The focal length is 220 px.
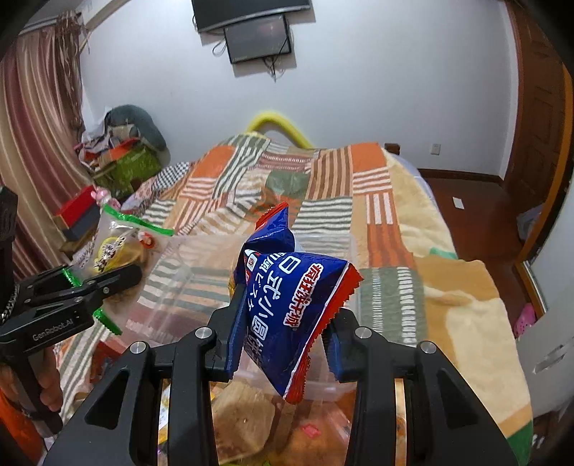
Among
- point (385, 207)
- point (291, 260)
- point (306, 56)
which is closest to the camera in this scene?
point (291, 260)

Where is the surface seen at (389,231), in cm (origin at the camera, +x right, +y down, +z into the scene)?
(20.9, -1.3, 39.1)

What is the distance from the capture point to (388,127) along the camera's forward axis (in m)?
1.293

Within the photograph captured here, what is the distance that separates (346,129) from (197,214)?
48.65 inches

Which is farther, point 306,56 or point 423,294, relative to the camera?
point 306,56

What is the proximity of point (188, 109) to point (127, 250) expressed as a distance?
5.343 feet

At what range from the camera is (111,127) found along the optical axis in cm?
124.2

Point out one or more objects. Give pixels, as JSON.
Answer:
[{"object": "red box", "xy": [77, 212]}, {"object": "clear bin", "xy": [187, 283]}]

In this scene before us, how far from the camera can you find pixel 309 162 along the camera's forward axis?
658 millimetres

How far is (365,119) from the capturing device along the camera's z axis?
1.287 meters

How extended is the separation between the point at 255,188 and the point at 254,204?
0.056 metres

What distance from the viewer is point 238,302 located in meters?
0.096

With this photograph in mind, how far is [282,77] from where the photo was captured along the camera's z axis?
3.804 ft

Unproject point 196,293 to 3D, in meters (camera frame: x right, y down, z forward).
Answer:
(-0.119, 0.079, 0.295)

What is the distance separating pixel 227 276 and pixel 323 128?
54.88 inches

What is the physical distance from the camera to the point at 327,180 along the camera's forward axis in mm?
582

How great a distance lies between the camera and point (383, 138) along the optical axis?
1.354m

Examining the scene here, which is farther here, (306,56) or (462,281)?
(306,56)
